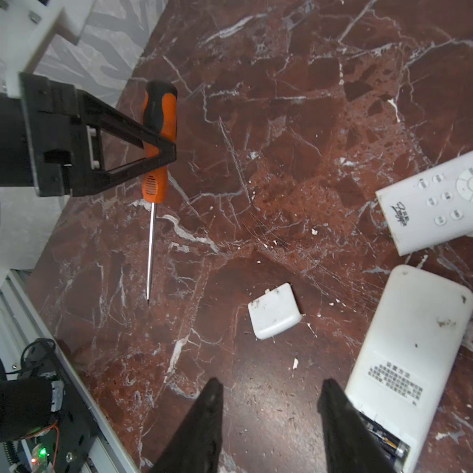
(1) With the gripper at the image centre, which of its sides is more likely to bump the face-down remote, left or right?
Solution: right
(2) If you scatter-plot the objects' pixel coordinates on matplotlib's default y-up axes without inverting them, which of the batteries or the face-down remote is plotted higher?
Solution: the batteries
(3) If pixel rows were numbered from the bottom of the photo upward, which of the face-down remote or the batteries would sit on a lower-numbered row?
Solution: the batteries
